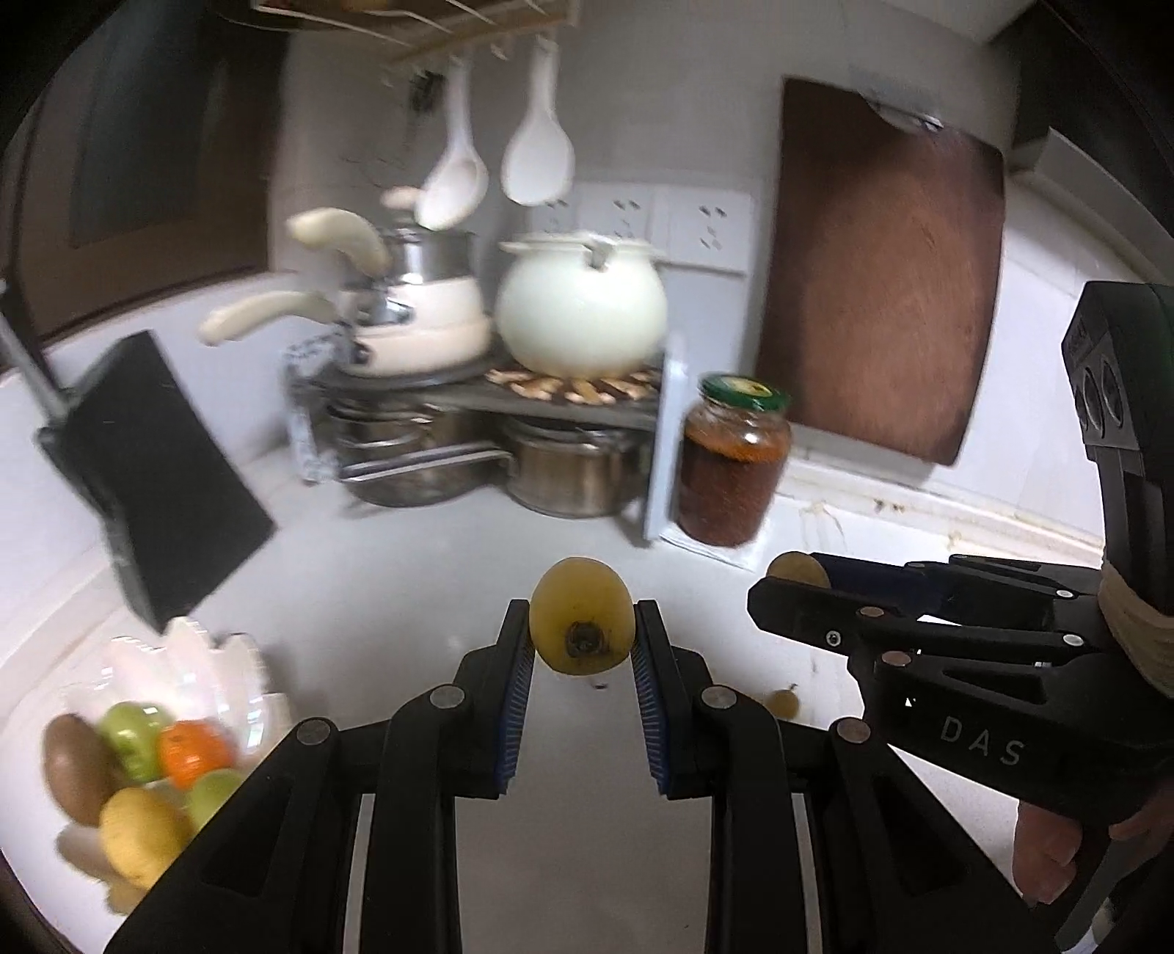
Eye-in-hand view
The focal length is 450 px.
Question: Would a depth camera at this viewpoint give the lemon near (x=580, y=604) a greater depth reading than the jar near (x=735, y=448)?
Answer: No

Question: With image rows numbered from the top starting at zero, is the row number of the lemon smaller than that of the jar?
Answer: No

